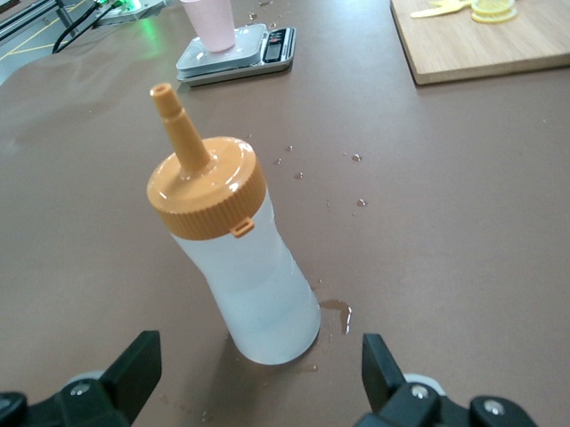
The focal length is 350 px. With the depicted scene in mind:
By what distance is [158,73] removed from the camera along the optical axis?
2.209 ft

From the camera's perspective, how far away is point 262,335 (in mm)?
219

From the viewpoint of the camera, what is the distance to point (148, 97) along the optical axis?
606 millimetres

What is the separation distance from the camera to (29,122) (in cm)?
63.9

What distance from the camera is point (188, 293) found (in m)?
0.307

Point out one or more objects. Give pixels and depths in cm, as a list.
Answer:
- orange nozzle cap [207,187]: 14.4 cm

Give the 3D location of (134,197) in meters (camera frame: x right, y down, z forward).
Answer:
(-0.187, -0.022, 0.419)

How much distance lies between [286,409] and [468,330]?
13.6 cm

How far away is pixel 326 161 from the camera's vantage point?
390mm

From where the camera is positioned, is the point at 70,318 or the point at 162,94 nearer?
the point at 162,94

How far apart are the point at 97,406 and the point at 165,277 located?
0.765ft

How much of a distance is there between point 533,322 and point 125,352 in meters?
0.251

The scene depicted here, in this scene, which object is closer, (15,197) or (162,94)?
(162,94)

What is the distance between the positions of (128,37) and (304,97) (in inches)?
25.49

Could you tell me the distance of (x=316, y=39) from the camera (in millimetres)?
625

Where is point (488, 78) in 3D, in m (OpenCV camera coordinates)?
(0.256, -0.174, 0.435)

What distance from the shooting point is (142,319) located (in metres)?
0.297

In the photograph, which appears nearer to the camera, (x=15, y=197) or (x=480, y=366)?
(x=480, y=366)
